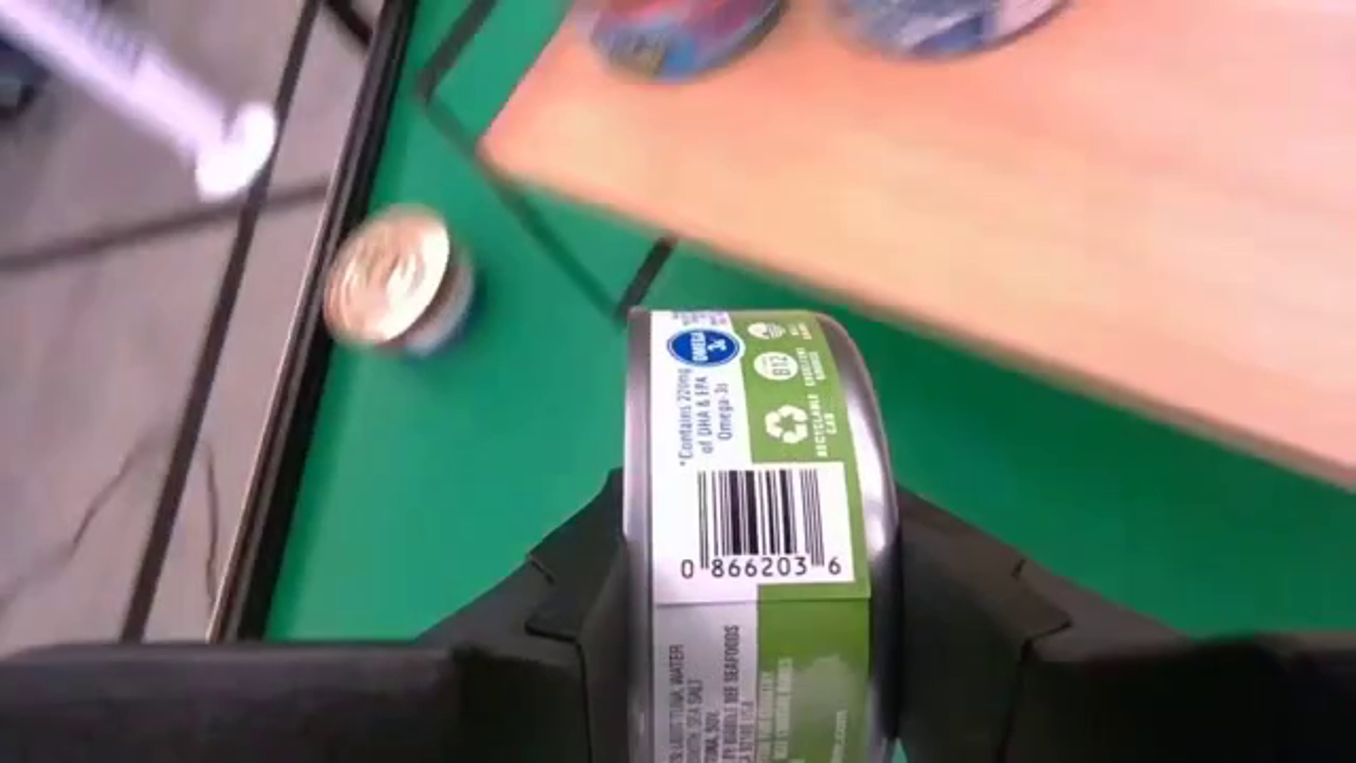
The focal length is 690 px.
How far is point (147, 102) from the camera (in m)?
1.789
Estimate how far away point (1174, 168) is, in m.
0.173
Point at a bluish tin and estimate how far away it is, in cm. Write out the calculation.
Position in the image: (666, 39)
Opposite edges: (592, 40), (759, 40)
Span in the image = 759 - 592 = 167 px
Physical span ≈ 5.8 cm
Distance from the camera = focal length · physical span / span in the image = 690 · 5.8 / 167 = 24.0 cm
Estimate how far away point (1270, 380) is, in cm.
14.8
